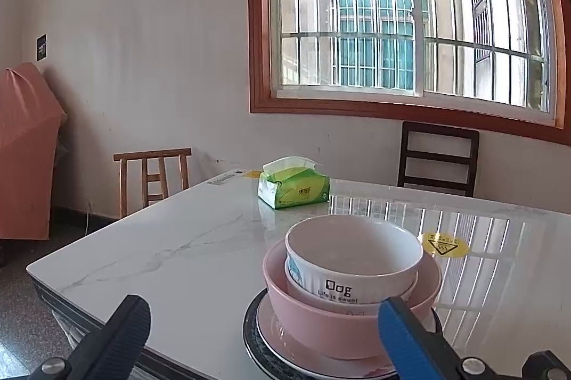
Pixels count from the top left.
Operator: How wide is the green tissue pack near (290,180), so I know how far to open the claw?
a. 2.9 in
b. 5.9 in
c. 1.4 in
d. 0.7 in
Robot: b.
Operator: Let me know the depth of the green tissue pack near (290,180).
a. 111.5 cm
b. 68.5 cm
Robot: b.
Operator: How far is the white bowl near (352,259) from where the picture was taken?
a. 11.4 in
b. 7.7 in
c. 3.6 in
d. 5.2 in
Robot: a.
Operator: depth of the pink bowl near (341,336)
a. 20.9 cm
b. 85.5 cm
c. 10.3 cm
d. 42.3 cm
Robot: a.
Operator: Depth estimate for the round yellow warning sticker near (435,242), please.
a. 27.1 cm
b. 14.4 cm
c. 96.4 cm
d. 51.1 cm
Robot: d.
